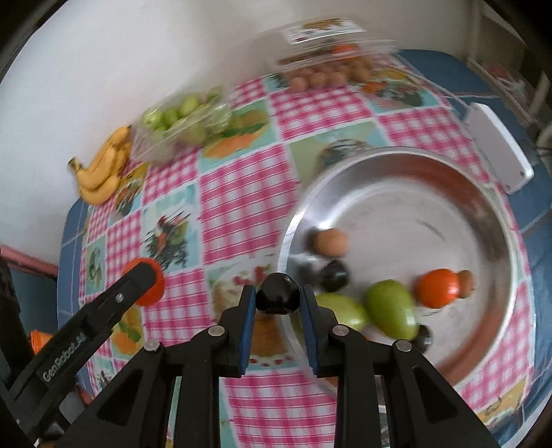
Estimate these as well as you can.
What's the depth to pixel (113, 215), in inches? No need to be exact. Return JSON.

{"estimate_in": 13}

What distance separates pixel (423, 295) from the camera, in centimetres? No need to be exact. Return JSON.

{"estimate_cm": 14}

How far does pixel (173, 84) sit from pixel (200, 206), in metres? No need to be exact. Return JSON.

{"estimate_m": 0.28}

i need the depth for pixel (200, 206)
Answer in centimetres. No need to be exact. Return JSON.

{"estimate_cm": 26}

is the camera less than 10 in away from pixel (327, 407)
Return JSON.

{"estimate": true}

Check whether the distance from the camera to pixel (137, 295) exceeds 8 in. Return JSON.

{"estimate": false}

